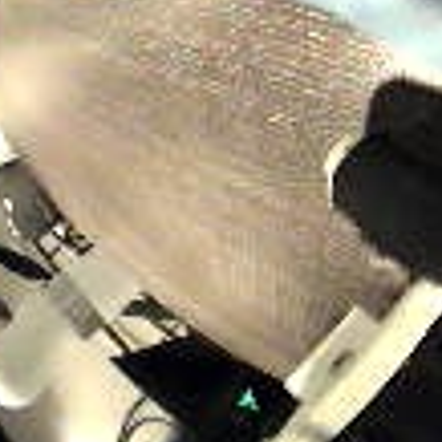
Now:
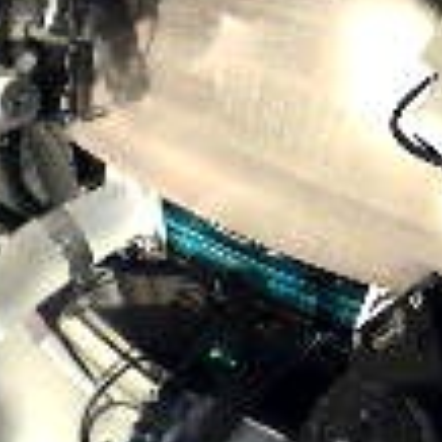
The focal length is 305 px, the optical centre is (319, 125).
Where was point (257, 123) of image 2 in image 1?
[219, 287]
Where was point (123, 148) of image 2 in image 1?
[100, 240]
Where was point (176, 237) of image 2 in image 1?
hidden
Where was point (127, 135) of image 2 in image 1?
[99, 232]
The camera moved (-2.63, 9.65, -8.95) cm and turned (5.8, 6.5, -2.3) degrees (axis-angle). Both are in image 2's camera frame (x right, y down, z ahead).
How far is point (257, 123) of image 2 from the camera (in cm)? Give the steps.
Match in image 1: (219, 287)
Lens distortion: too large to triangulate
Depth ≈ 21.7 cm
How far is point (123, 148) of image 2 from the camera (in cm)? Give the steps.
Match in image 1: (100, 240)
Lens distortion: too large to triangulate
Depth ≈ 28.9 cm
